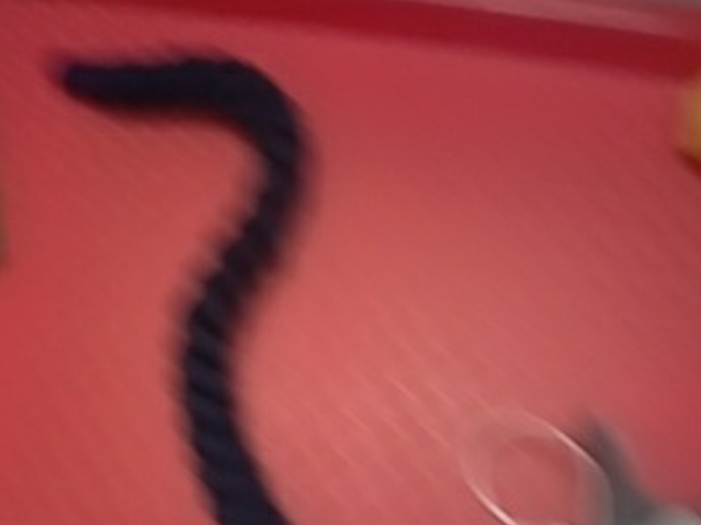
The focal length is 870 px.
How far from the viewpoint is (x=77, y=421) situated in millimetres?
279

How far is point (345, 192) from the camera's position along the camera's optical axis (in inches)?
11.79

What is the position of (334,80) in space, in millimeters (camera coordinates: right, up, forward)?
(-6, 64, 314)

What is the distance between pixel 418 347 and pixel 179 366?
0.078 meters

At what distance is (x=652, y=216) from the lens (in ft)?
0.961

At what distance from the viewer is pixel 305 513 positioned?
266 mm

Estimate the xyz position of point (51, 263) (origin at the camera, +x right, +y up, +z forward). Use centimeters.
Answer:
(-10.3, 0.0, 29.6)

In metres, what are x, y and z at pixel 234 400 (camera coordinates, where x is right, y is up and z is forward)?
(-0.037, -0.044, 0.277)

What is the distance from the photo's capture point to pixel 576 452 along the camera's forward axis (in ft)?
0.879

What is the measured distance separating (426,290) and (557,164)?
6.3 centimetres

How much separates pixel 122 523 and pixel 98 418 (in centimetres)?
3.5

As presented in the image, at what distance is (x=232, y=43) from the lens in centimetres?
32.1

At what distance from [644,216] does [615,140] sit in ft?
0.095

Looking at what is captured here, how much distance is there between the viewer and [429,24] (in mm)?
314

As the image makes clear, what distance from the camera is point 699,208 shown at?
0.293 m

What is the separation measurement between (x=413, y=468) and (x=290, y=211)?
0.094 meters

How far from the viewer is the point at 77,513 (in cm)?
26.9

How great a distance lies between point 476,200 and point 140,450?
0.139 meters
